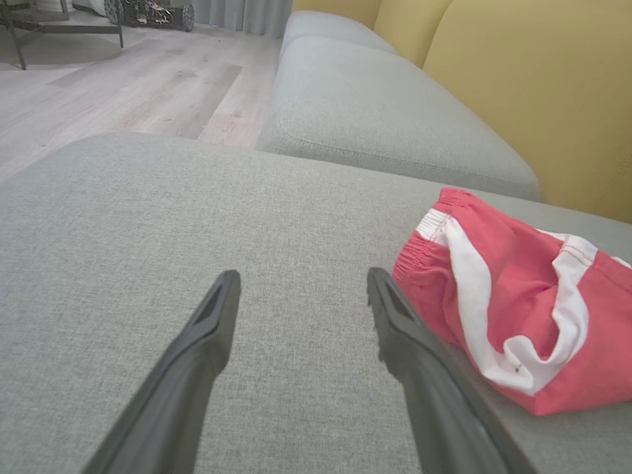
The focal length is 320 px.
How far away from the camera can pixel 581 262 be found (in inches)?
9.76

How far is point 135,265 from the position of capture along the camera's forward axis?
21.7 cm

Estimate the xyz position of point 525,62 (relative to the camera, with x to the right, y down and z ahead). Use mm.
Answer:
(517, -430, 813)

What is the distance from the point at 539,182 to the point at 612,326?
58.2cm

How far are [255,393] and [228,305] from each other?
0.102 metres

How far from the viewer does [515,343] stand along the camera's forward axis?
7.64 inches

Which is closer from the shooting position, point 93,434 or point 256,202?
point 93,434

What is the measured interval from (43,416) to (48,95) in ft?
5.246

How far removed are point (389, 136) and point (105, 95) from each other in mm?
1354

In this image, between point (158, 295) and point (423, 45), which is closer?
point (158, 295)

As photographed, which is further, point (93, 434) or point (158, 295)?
point (158, 295)

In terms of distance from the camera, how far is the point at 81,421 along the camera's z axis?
0.141 m

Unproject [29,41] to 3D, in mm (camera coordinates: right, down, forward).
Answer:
(-1641, -1125, 1734)

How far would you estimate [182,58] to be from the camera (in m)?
2.009

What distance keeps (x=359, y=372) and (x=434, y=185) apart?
31.6cm

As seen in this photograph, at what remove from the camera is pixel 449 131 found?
25.93 inches

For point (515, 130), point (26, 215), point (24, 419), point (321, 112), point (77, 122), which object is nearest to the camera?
point (24, 419)

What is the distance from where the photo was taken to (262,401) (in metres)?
0.165

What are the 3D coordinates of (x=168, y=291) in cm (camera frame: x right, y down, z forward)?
(-9.6, 3.6, 20.5)

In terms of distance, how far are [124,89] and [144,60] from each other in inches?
21.53

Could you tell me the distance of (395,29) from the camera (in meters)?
1.865

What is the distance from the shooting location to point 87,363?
0.530ft

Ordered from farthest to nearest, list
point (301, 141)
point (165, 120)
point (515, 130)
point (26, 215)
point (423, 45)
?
point (423, 45) > point (165, 120) > point (515, 130) > point (301, 141) > point (26, 215)
